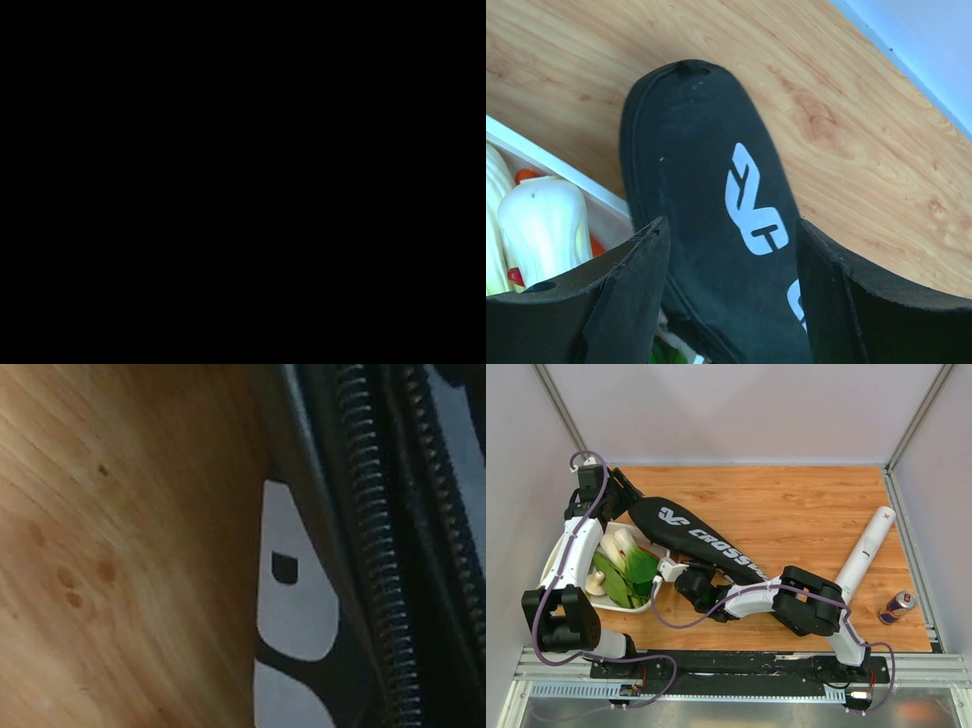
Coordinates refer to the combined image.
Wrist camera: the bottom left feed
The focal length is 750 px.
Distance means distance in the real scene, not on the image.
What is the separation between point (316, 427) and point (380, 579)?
24 mm

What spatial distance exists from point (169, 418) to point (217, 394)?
0.068 ft

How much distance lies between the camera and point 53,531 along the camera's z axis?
0.184 m

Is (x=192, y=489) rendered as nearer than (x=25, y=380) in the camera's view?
No

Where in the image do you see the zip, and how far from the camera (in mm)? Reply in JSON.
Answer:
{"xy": [380, 524], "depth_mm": 107}

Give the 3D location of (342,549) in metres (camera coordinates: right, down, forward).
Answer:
(0.015, 0.000, 0.111)

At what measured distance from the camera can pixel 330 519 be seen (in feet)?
0.364

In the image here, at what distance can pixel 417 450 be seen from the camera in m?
0.105

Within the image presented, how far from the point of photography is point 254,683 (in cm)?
21.7

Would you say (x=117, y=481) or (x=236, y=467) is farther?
(x=236, y=467)

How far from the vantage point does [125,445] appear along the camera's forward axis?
0.202 meters

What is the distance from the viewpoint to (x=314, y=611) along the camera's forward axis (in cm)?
20.0

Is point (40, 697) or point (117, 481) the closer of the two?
point (40, 697)

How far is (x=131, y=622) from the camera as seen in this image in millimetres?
194

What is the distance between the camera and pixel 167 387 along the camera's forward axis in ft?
0.703

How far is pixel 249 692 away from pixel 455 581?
120mm

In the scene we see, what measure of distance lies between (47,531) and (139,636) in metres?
0.033

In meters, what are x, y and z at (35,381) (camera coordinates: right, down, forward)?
(-0.045, -0.036, 0.188)
